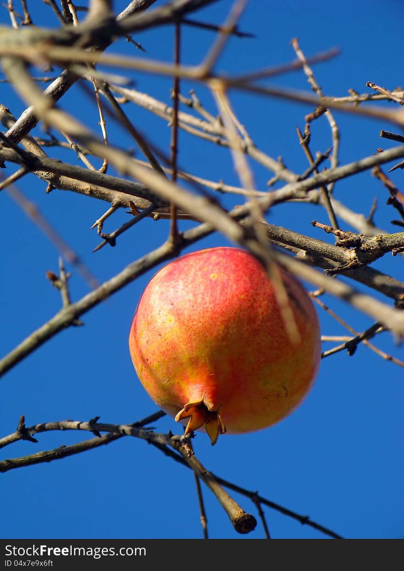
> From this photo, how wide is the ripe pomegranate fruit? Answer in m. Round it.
0.09 m
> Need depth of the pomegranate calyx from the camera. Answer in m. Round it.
0.44 m
